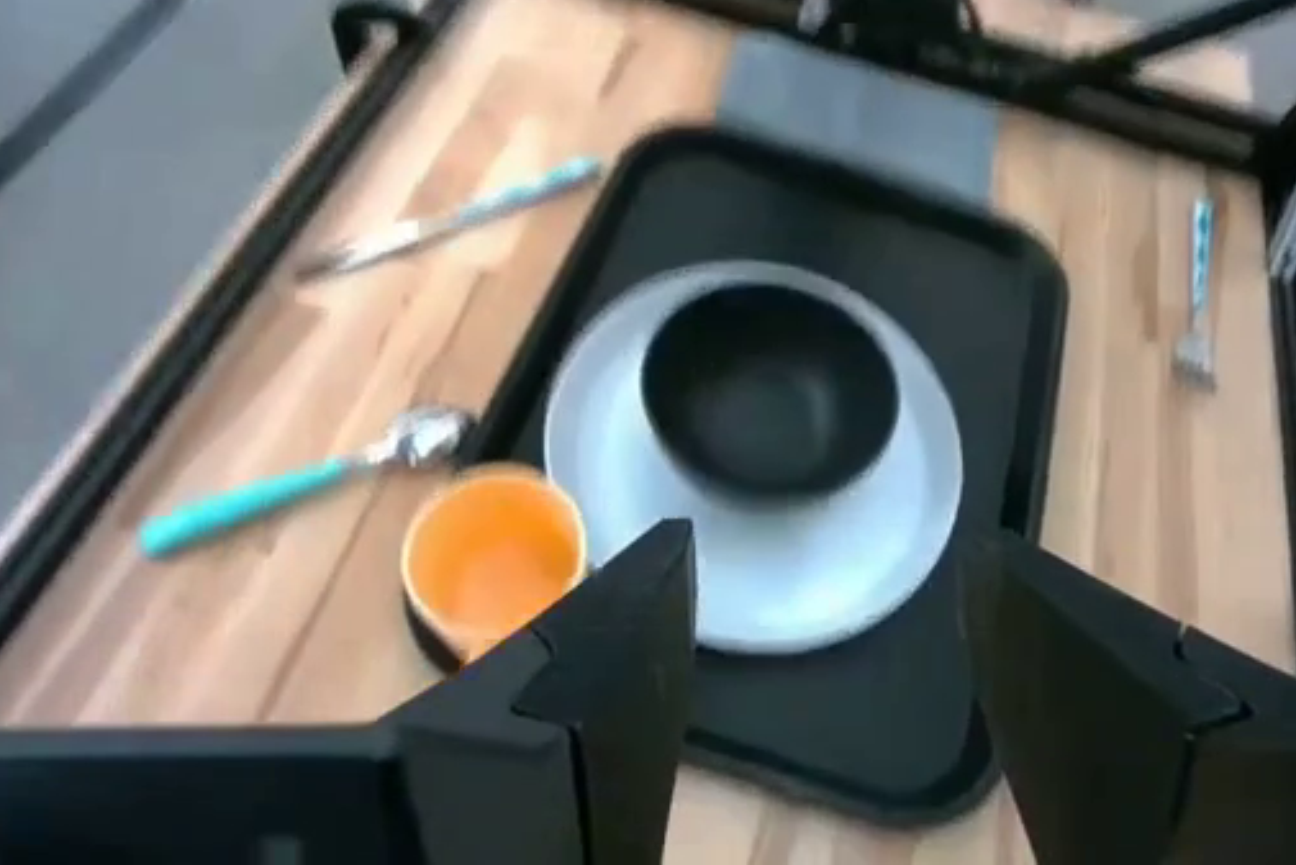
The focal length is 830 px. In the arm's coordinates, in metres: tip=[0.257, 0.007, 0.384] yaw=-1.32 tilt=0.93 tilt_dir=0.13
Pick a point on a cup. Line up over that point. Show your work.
Cup: pixel (494, 560)
Going straight down, the gripper lands at: (657, 844)
Gap right in the image ≈ -0.105 m
Gap up in the image ≈ 0.142 m
Image right, in the arm's axes = (cos(yaw), sin(yaw)) = (cos(-1.32), sin(-1.32)) = (0.248, -0.969)
Image up, in the arm's axes = (-sin(yaw), cos(yaw)) = (0.969, 0.248)
Move = gap right × image right + gap up × image up = -0.105 × (0.248, -0.969) + 0.142 × (0.969, 0.248) = (0.112, 0.137) m
Target = tip + move = (0.257, 0.007) + (0.112, 0.137) = (0.369, 0.144) m
Length of the move = √(0.112² + 0.137²) = 0.177 m
Lined up before moving (within 0.02 m)? 0.177 ≥ 0.02, so no
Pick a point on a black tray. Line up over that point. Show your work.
Black tray: pixel (845, 725)
Going straight down, the gripper lands at: (657, 844)
Gap right in the image ≈ 0.103 m
Gap up in the image ≈ 0.062 m
Image right, in the arm's axes = (cos(yaw), sin(yaw)) = (cos(-1.32), sin(-1.32)) = (0.248, -0.969)
Image up, in the arm's axes = (-sin(yaw), cos(yaw)) = (0.969, 0.248)
Move = gap right × image right + gap up × image up = 0.103 × (0.248, -0.969) + 0.062 × (0.969, 0.248) = (0.086, -0.084) m
Target = tip + move = (0.257, 0.007) + (0.086, -0.084) = (0.343, -0.077) m
Length of the move = √(0.086² + (-0.084)²) = 0.120 m
Lined up before moving (within 0.02 m)? 0.120 ≥ 0.02, so no
